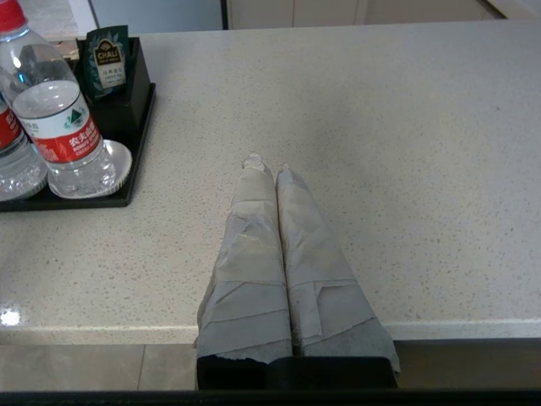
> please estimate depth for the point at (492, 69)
About 60.5cm.
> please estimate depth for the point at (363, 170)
About 45.1cm.
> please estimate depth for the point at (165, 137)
About 48.6cm.
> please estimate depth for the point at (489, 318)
About 33.2cm.
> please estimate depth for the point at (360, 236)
About 38.8cm.
